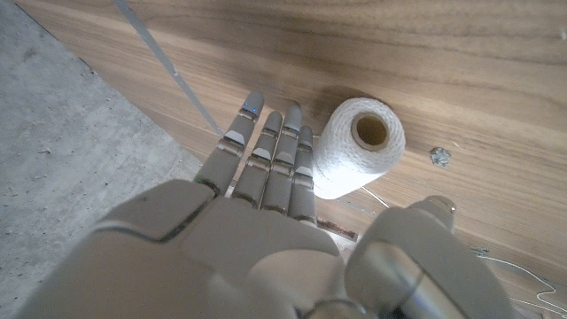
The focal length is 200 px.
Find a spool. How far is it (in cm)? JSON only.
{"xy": [359, 146], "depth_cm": 11.6}
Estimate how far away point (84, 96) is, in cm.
32.4
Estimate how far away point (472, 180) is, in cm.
15.9
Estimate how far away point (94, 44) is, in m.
0.24
